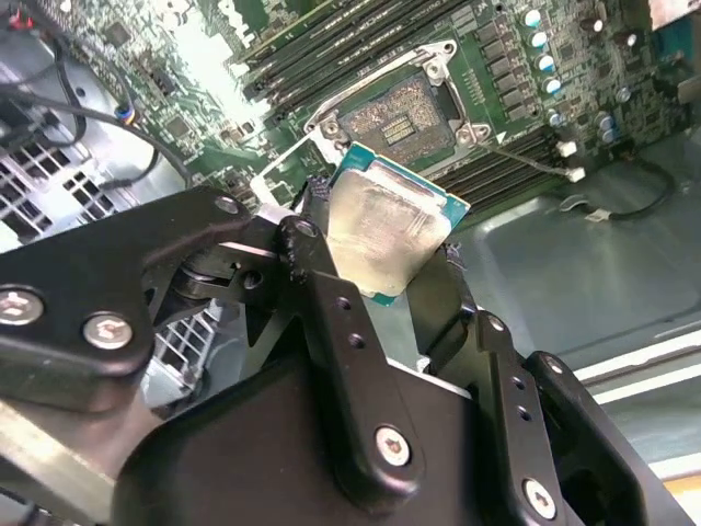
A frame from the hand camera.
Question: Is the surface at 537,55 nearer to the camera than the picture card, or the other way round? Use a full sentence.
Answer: I can't answer that: there isn't a picture card in the photo.

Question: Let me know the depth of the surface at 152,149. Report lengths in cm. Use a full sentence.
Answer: Along the camera's viewing axis, the surface at 152,149 is 30 centimetres out.

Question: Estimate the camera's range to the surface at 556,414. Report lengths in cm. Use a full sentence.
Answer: In camera coordinates, the surface at 556,414 has a depth of 10 centimetres.

